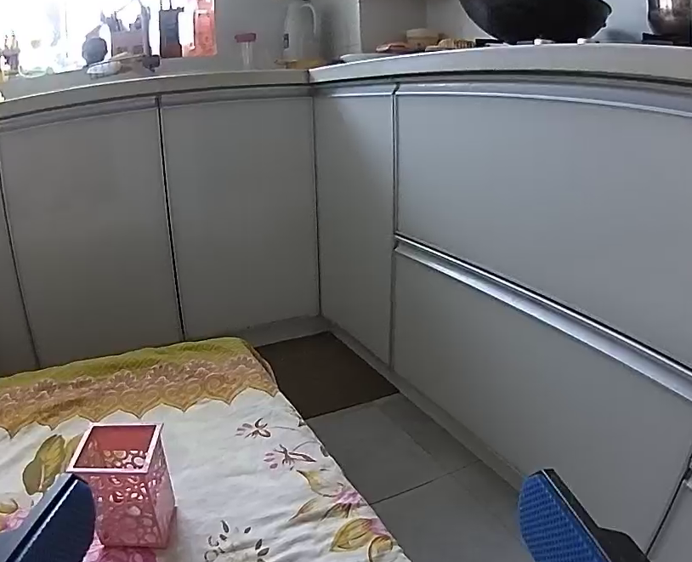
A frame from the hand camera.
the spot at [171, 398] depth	26.6 inches.
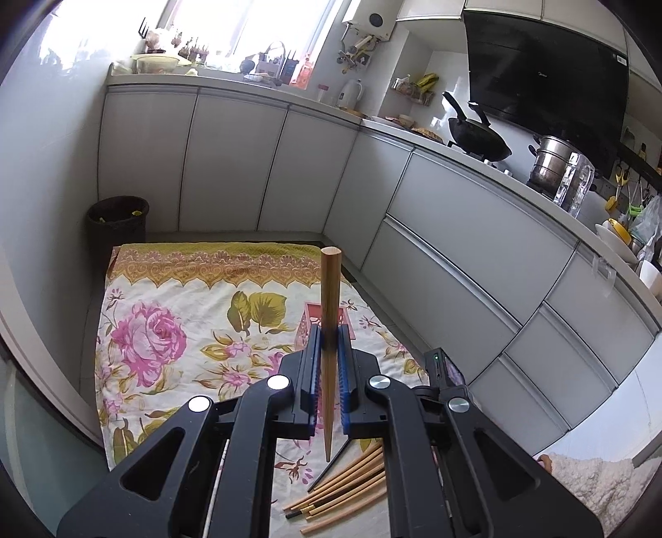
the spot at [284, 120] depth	38.0 inches.
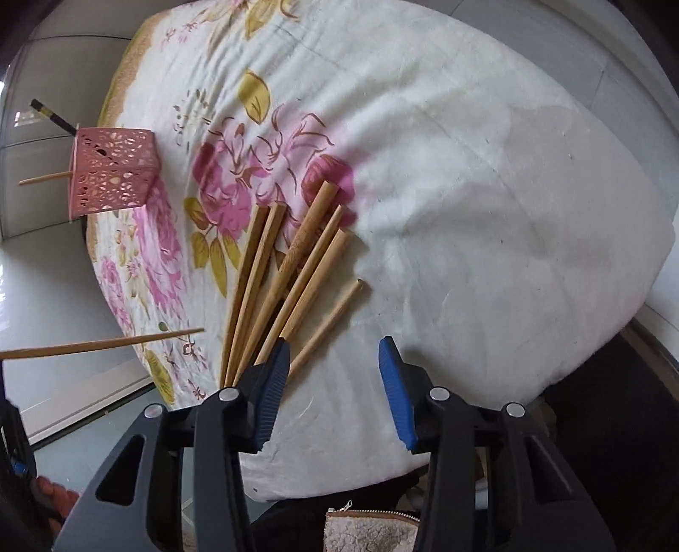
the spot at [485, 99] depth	3.0 inches.
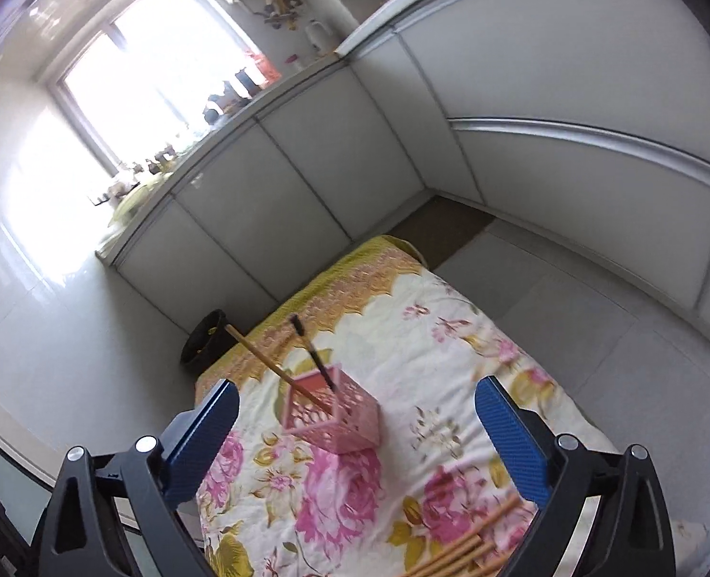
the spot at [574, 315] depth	22.1 inches.
